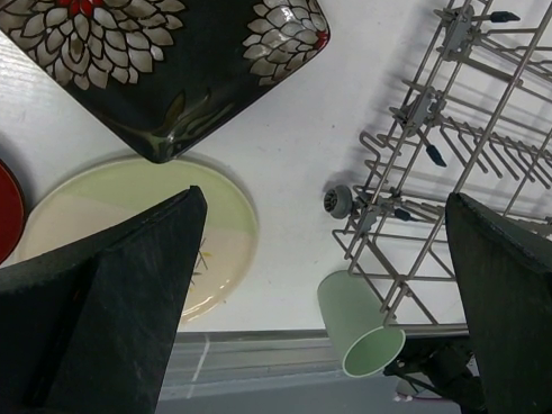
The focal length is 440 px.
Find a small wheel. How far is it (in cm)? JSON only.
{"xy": [338, 199], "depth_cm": 45.1}
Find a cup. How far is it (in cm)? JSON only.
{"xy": [349, 304], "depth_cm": 50.3}
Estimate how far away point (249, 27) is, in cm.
36.2
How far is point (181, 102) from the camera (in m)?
0.363
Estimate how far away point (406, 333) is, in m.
0.664
